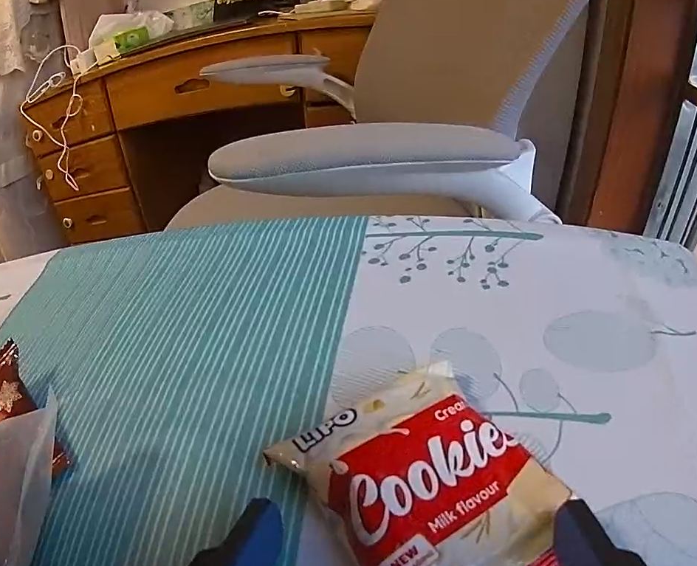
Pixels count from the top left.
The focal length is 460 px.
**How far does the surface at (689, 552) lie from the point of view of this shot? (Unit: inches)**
Approximately 3.6in

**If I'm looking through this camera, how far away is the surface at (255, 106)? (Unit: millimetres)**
Approximately 903mm

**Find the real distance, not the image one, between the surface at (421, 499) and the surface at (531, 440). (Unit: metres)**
Approximately 0.050m

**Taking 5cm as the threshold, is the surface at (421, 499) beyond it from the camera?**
Yes

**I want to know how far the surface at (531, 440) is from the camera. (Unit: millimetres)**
Approximately 133mm

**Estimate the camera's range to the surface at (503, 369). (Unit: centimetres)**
Approximately 15.9cm

